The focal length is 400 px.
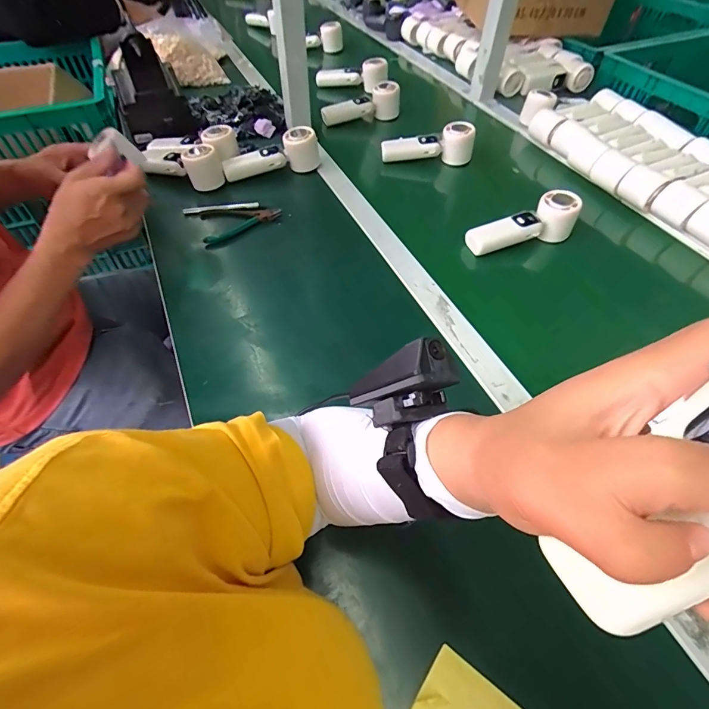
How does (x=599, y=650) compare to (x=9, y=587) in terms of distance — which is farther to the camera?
(x=599, y=650)

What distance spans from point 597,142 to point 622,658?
728 mm

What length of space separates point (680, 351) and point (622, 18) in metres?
1.977

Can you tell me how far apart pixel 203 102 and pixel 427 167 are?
0.483 m

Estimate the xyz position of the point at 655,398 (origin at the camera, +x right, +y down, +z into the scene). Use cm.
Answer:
(9.6, 1.4, 12.6)

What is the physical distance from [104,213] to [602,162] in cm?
74.6

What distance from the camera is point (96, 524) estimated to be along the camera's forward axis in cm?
16.7

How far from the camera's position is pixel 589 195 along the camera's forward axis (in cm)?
70.9

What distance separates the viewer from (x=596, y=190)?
2.307 feet

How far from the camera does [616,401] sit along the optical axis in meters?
0.131

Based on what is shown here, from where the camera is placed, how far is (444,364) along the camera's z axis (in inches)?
8.64

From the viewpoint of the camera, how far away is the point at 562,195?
0.575 meters

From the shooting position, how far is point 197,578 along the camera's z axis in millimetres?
196

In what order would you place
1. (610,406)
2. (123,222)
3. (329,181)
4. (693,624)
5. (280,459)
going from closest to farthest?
1. (610,406)
2. (280,459)
3. (693,624)
4. (123,222)
5. (329,181)

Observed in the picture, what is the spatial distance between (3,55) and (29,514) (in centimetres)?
131.8

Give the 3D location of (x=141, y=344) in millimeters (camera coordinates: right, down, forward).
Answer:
(-402, -19, 750)

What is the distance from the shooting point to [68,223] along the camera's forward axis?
1.465 feet

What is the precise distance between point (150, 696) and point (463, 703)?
0.749ft

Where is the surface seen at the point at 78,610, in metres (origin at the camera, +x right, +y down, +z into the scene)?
(-0.106, 0.098, 0.152)

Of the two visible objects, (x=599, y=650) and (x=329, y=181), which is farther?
(x=329, y=181)

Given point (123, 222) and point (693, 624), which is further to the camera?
point (123, 222)

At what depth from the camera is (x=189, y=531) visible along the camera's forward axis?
0.645 ft

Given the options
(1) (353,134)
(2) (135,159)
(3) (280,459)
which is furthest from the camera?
(1) (353,134)
